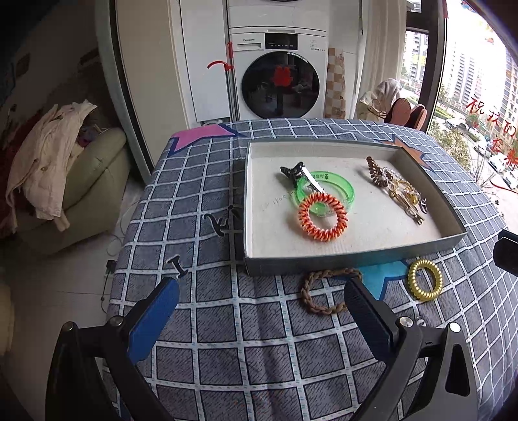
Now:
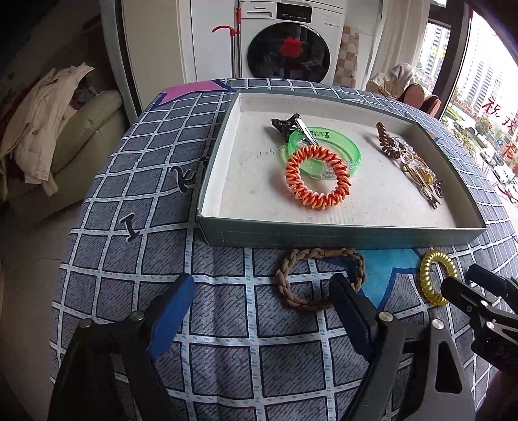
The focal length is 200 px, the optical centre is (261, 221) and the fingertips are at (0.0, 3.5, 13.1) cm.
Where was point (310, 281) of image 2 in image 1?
[324, 293]
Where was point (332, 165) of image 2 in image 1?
[333, 206]
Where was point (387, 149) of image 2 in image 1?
[377, 180]
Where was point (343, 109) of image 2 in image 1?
[337, 149]
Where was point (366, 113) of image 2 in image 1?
[357, 148]
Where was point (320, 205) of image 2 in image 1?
[326, 238]
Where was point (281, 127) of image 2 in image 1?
[290, 175]
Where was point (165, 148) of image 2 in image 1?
[193, 197]
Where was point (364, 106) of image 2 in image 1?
[355, 142]
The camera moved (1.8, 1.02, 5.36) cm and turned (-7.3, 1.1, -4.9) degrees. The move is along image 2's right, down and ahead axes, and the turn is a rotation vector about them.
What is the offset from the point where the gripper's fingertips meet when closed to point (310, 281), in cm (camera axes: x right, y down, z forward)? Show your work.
In image 1: (324, 293)
Lens distortion: too large to triangulate
Depth by eye ≈ 12.3 cm
Right of the camera ≈ 3.2 cm
Down from the camera ≈ 3.9 cm
From the fingertips = (right, down, depth) - fingertips = (3.2, 3.9, 12.3) - (0.0, 3.5, 13.1) = (3.2, 0.4, -0.8) cm
Between the fingers? maybe
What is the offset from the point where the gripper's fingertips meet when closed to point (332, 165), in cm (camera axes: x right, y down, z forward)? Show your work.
In image 1: (333, 206)
Lens distortion: too large to triangulate
Depth by eye ≈ 15.2 cm
Right of the camera ≈ 5.8 cm
Down from the camera ≈ -4.6 cm
From the fingertips = (right, down, depth) - fingertips = (5.8, -4.6, 15.2) - (0.0, 3.5, 13.1) = (5.8, -8.1, 2.1) cm
Between the fingers? no
